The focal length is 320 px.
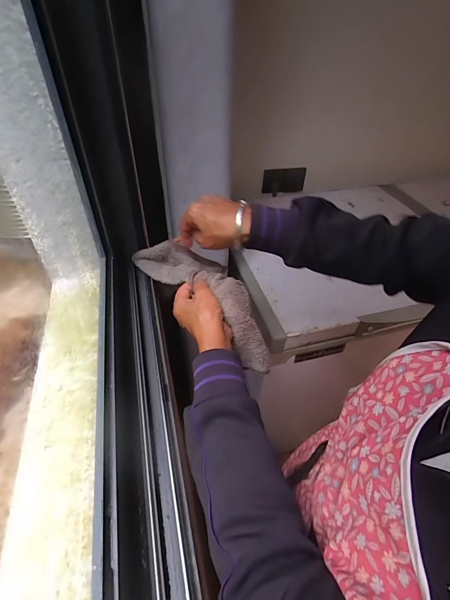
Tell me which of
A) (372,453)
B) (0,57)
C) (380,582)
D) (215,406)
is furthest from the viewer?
(0,57)

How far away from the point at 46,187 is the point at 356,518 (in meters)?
0.561

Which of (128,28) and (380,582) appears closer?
(380,582)

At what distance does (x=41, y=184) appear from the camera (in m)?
0.487

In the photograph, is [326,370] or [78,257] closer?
[78,257]

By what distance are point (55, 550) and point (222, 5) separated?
2.273ft

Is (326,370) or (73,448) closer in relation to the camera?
(73,448)

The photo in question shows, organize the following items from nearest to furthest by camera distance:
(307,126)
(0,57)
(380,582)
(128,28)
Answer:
1. (380,582)
2. (0,57)
3. (128,28)
4. (307,126)

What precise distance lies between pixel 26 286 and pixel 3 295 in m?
0.155

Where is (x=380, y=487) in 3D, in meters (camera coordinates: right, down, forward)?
(0.100, 0.121, 0.205)

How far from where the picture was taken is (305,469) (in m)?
0.458

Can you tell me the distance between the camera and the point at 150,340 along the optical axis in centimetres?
48.3

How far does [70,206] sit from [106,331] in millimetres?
246

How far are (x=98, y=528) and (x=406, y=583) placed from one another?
0.733ft

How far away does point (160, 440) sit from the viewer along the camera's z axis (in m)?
0.382

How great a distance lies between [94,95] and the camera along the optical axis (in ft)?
1.393

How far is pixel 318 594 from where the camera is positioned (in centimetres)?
19.9

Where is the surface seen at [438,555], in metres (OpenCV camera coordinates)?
(0.110, 0.132, 0.164)

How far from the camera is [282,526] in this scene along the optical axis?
25.0cm

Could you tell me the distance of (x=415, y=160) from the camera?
3.969ft

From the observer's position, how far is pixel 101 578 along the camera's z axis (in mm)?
239

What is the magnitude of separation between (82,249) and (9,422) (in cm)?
159.5

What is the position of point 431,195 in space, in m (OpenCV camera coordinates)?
(0.907, -0.460, 1.396)
